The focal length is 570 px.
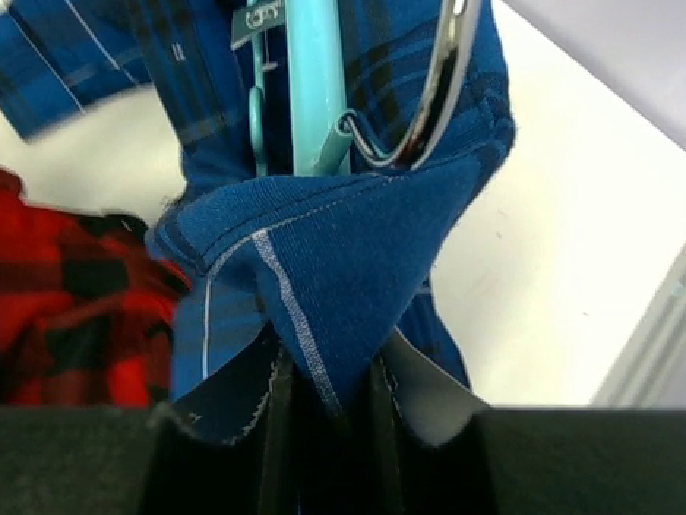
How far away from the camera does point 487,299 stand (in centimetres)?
53.5

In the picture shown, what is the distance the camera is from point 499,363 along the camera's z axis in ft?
1.728

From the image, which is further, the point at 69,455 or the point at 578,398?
the point at 578,398

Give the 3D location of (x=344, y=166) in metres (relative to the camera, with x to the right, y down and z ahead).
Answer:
(0.000, -0.019, 0.119)

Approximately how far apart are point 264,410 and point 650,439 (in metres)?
0.054

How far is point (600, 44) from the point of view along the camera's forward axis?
572mm

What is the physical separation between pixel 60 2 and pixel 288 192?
51.5 cm

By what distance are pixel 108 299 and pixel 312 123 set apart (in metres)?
0.241

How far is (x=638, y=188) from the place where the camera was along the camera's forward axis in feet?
1.922

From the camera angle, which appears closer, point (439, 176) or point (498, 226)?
point (439, 176)

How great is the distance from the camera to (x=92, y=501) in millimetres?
31

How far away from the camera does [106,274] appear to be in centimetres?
34.8

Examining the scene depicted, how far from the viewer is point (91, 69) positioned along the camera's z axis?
0.496 m

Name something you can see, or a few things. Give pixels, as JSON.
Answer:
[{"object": "teal hanger", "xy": [310, 24]}]

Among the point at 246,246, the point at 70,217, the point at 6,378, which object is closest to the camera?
the point at 246,246

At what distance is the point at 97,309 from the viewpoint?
0.306 m

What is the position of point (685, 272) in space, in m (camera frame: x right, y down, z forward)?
(0.358, 0.016, 0.598)

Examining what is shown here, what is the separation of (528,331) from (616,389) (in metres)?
0.108
